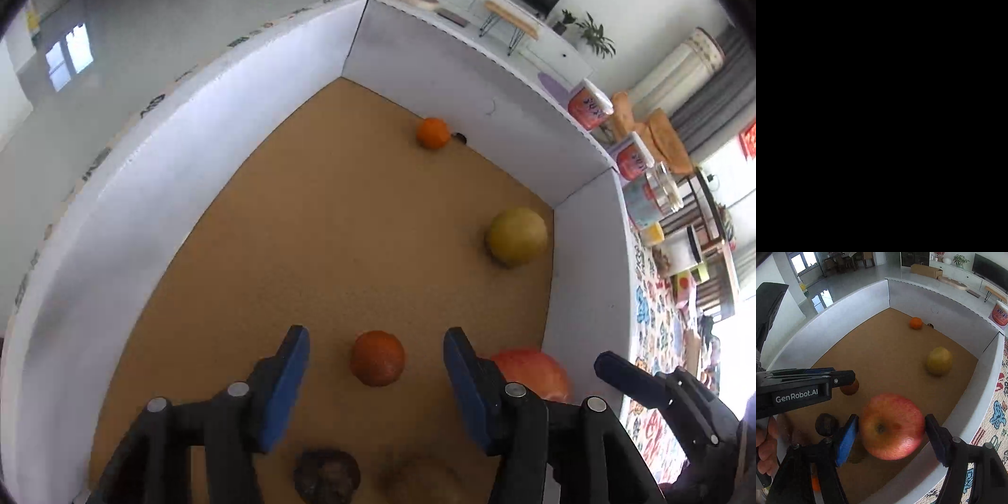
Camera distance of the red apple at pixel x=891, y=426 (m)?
0.095 m
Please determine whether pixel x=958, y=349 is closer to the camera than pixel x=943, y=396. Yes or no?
no
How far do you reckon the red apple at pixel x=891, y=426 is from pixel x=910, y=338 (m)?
0.208 m
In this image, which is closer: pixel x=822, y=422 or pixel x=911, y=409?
pixel x=911, y=409
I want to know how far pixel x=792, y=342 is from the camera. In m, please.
0.176 m
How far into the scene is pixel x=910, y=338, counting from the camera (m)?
0.248 m
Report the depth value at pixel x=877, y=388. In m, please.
0.209 m
